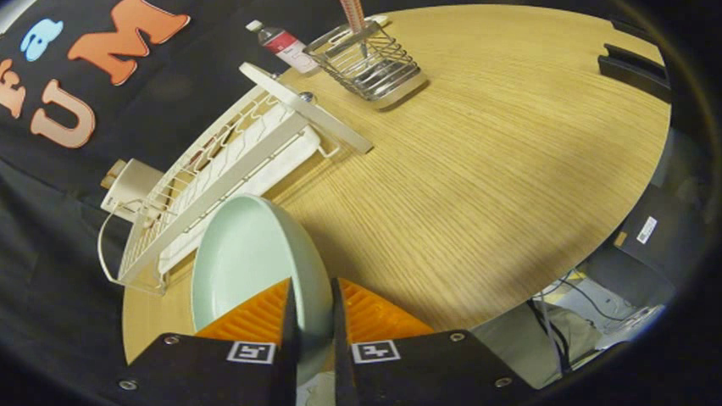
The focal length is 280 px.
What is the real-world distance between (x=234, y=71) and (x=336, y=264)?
29.85 inches

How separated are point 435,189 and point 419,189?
0.49 inches

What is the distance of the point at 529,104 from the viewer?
166 mm

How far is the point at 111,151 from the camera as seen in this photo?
643 millimetres

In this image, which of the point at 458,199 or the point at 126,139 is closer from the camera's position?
the point at 458,199

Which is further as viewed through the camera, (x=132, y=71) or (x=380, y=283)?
(x=132, y=71)

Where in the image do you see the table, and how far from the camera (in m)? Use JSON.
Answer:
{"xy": [502, 151], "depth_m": 0.161}

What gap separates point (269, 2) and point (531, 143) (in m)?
0.782

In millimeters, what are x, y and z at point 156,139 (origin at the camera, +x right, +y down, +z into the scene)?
(-653, -235, 697)

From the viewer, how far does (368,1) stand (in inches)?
24.64

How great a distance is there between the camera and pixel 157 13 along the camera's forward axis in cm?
42.1

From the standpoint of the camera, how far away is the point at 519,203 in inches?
5.34

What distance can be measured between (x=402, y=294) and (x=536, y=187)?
0.100m

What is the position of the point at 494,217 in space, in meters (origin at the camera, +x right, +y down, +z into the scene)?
(0.074, 0.010, 0.140)

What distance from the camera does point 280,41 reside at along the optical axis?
1.415 feet

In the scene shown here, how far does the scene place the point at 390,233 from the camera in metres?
0.173

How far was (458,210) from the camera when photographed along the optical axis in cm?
15.5

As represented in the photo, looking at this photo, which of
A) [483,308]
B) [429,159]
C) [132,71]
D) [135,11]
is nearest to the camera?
[483,308]
